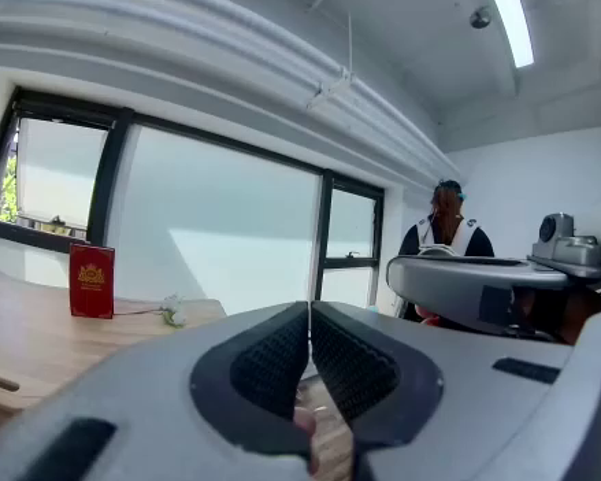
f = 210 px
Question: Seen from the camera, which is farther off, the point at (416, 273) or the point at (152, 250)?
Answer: point at (152, 250)

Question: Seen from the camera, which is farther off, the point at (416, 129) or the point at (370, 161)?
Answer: point at (370, 161)

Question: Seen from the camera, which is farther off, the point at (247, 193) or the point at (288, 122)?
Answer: point at (247, 193)

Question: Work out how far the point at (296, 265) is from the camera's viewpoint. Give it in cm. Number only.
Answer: 185

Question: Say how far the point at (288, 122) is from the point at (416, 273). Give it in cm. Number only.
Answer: 144

